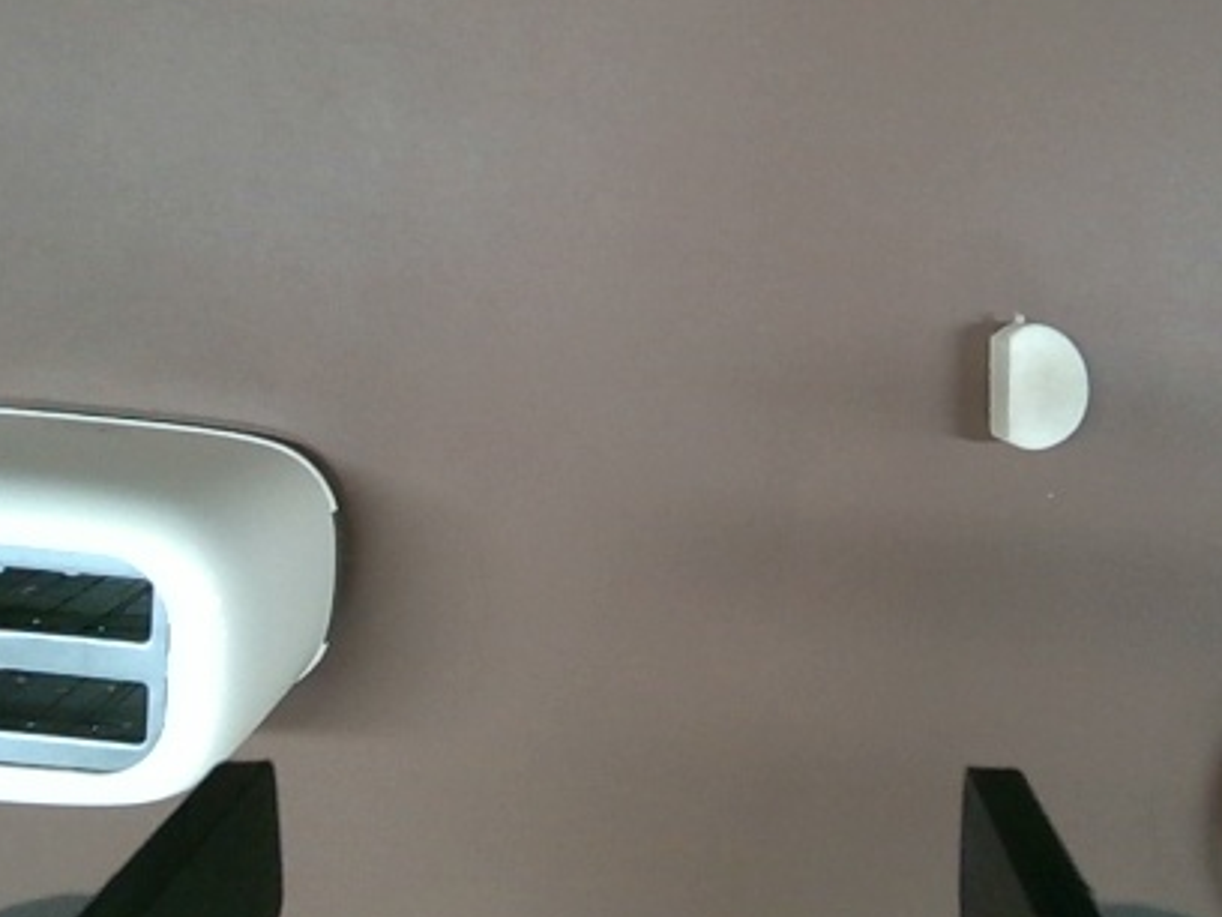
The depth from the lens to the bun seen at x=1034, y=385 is 574 mm.
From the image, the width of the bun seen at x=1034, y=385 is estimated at 51 mm.
